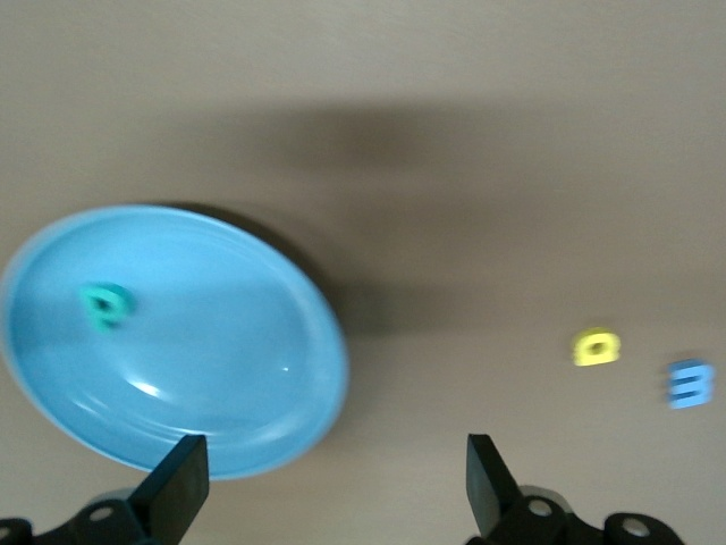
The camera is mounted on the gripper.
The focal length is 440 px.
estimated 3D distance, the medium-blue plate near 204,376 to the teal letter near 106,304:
75 millimetres.
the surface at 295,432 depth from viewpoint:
294 millimetres.
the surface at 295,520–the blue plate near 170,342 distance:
197 millimetres.
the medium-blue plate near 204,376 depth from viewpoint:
289 millimetres.
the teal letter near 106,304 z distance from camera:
260 millimetres.
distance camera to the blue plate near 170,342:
277 millimetres.
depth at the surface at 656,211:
245 millimetres.
